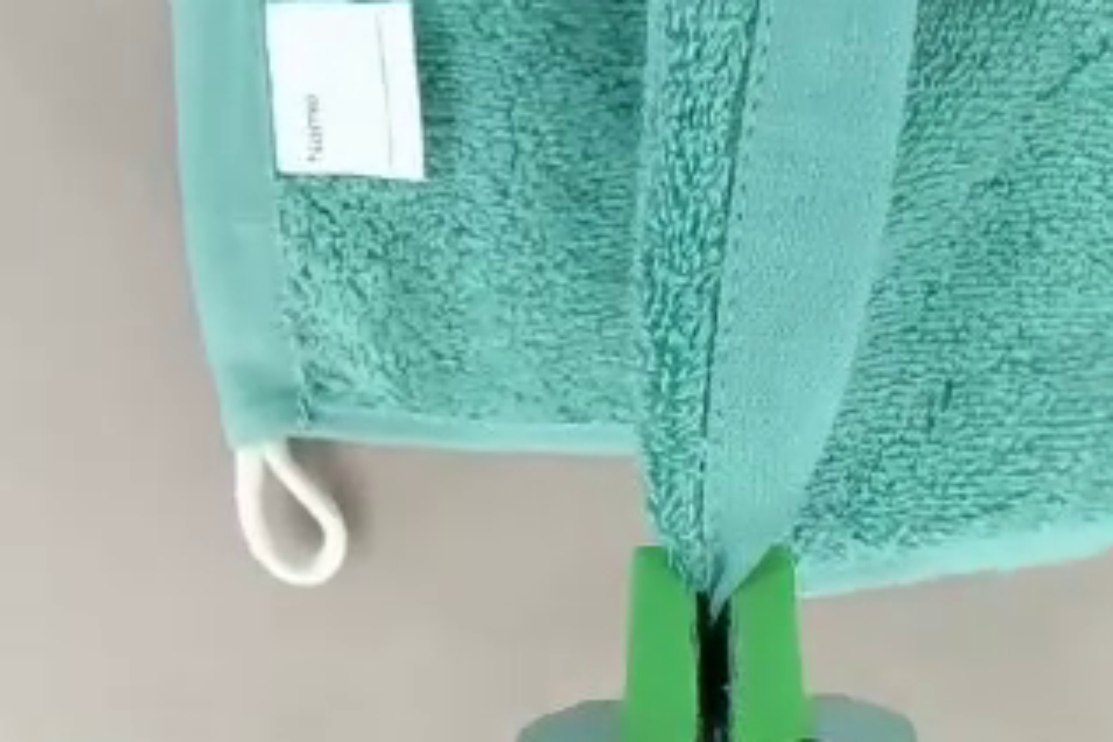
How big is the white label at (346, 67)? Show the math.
Physical span ≈ 3.1 cm
Opposite edges: (346, 1), (346, 176)
Span in the image = 176 − 1 = 175 px
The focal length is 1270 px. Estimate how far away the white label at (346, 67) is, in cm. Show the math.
Depth = focal length × physical span / span in the image = 1270 × 3.1 / 175 = 22.5 cm
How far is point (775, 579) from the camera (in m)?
0.140
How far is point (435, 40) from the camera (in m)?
0.212
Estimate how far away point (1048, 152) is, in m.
0.218
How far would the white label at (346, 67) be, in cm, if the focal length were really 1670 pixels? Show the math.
Depth = focal length × physical span / span in the image = 1670 × 3.1 / 175 = 29.6 cm
